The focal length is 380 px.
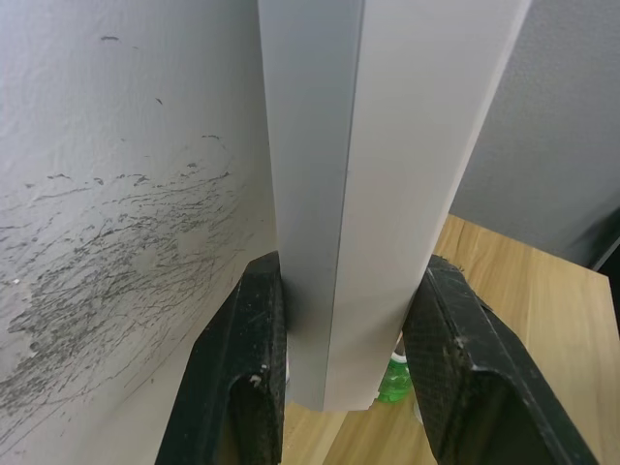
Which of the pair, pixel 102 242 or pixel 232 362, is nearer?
pixel 232 362

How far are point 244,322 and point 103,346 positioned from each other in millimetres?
56

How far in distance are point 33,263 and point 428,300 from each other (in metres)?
0.076

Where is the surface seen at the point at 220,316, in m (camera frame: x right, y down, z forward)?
(-0.017, 0.016, 0.071)

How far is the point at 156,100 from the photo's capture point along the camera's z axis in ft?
0.274

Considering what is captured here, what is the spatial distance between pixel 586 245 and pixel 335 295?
3.294 feet

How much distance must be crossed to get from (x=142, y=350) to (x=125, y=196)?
0.172 ft

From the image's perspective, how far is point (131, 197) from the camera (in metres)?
0.088

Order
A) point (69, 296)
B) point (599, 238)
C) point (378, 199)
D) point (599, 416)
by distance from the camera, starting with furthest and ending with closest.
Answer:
point (599, 238) → point (599, 416) → point (69, 296) → point (378, 199)

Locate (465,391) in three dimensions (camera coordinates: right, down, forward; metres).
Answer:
(0.024, 0.026, 0.060)

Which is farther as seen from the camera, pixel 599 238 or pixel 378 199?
pixel 599 238

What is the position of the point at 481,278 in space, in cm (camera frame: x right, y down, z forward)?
(22.4, 6.6, 50.0)

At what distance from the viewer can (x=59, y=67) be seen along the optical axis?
0.064 m

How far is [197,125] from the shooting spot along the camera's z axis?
3.80 inches

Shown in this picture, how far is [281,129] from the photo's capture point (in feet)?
0.189

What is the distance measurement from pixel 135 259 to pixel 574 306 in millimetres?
545

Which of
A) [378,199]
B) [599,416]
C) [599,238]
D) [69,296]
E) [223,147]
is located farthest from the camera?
[599,238]

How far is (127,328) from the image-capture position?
0.345 ft

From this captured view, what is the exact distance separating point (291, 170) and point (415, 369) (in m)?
0.048

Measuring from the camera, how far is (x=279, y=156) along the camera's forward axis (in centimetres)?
6.0

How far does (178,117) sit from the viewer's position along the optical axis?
0.090 metres

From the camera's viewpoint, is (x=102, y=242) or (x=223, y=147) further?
(x=223, y=147)

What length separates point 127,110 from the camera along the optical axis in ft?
0.257
